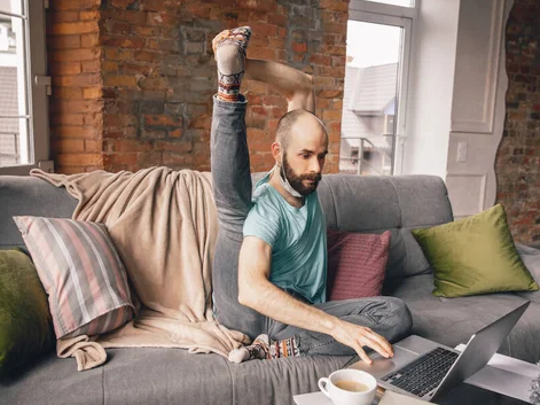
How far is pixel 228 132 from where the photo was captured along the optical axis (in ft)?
4.67

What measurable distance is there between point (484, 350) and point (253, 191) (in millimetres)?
907

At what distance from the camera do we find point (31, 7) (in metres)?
2.67

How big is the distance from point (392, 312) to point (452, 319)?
0.49 meters

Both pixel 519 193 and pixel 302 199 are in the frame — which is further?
pixel 519 193

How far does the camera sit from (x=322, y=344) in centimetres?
147

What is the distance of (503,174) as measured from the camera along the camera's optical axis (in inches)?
164

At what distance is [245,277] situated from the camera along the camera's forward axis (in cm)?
143

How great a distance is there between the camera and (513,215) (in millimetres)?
4317

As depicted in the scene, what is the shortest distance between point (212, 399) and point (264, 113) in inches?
79.7

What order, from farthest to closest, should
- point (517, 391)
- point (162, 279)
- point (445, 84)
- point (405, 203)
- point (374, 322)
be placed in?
point (445, 84), point (405, 203), point (162, 279), point (374, 322), point (517, 391)

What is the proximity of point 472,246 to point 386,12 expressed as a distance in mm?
2450

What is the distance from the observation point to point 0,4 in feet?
8.59

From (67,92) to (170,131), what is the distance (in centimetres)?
61

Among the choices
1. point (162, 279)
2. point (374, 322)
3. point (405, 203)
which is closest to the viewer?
point (374, 322)

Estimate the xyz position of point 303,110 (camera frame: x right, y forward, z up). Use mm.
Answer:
(107, 1567, 293)

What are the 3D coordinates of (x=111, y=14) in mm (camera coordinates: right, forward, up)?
(-847, 2648, 1007)

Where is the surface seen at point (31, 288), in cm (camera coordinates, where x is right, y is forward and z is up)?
(-70, 145, -25)

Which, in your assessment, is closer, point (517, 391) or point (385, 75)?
point (517, 391)

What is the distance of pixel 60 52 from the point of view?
2.78 metres

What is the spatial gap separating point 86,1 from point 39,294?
1.82m

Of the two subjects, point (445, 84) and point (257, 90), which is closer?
point (257, 90)

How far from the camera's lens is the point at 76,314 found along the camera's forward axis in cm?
147
